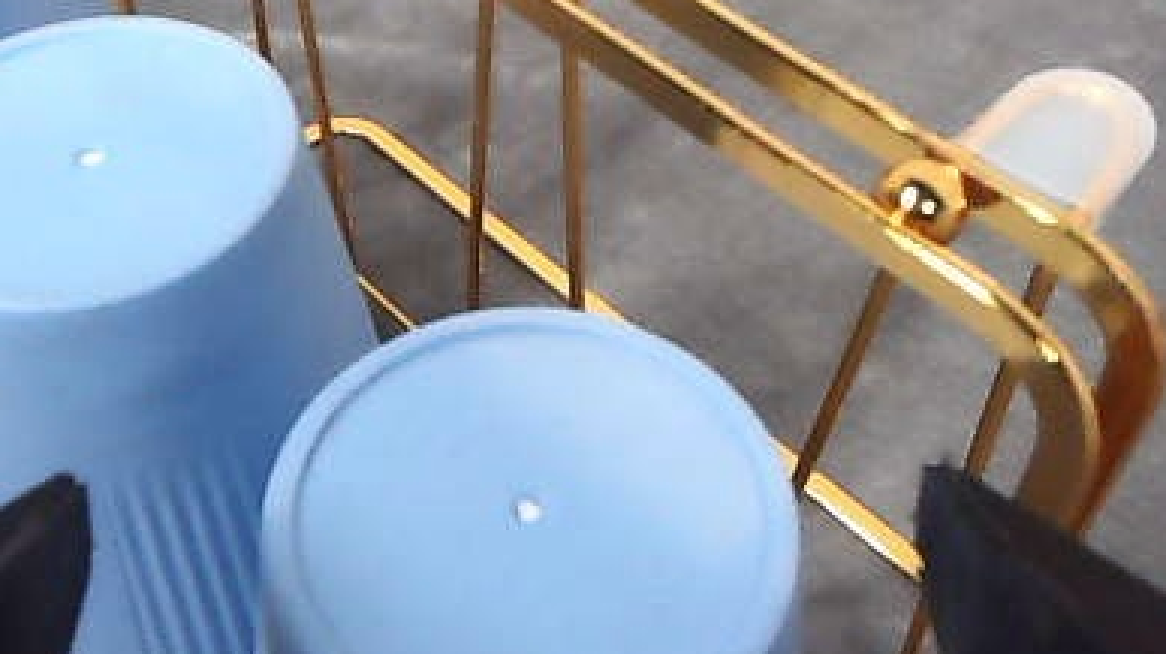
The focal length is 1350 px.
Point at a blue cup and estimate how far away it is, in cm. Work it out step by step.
Position in the image: (528, 628)
Edges: (263, 613), (796, 613)
Apparent size = 796 − 263 = 533 px
Actual size ≈ 5.3 cm
Distance from the camera = focal length × actual size / apparent size = 1350 × 5.3 / 533 = 13.4 cm
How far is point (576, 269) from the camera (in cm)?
25.6
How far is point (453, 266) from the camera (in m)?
0.354
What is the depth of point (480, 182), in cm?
26.4
